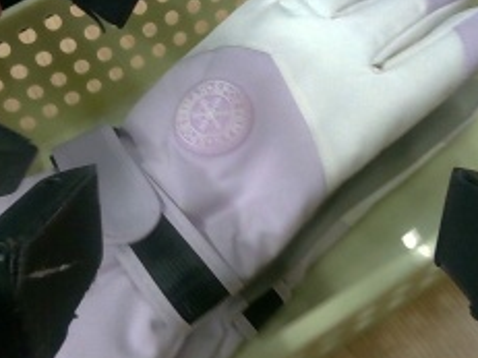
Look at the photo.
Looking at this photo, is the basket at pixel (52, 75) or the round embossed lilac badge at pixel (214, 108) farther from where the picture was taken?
It would be the basket.
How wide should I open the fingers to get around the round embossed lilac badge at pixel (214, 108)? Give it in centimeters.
I'd estimate 2.8 cm.
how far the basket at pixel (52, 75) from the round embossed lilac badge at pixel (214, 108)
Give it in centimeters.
It comes to 13.4 cm.
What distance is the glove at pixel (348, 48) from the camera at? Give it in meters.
I'd say 0.163 m.
